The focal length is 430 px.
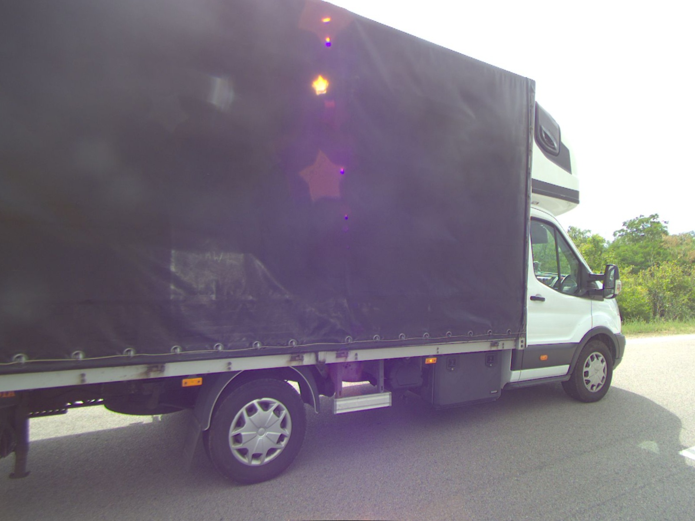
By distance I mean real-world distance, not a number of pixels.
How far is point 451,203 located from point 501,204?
0.92 meters

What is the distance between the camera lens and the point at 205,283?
99.8 inches

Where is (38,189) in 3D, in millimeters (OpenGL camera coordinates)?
(-1508, 335, -2105)

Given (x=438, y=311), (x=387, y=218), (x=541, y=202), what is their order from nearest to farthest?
(x=387, y=218)
(x=438, y=311)
(x=541, y=202)

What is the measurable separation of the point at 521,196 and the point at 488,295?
1.15 m

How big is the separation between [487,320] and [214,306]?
2464mm

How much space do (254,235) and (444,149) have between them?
169 centimetres

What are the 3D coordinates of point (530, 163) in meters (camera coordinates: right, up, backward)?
(1.82, 0.93, -4.25)

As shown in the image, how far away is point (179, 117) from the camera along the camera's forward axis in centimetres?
244

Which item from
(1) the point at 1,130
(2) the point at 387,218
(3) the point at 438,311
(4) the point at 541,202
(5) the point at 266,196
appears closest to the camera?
(1) the point at 1,130

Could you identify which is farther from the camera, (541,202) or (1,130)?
(541,202)

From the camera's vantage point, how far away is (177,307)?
2457 millimetres

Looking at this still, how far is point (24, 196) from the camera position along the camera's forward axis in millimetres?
2066

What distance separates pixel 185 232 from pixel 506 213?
3.08 m

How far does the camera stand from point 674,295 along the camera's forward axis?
19616mm

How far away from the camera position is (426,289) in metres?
3.42

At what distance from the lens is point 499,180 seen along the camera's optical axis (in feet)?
12.8

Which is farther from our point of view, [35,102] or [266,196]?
[266,196]

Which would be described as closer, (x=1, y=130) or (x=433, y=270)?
(x=1, y=130)

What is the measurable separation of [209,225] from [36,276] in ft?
2.86

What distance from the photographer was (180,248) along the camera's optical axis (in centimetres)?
247

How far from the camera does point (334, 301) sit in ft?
9.67

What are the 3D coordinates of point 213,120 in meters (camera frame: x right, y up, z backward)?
(-0.79, 0.80, -2.53)
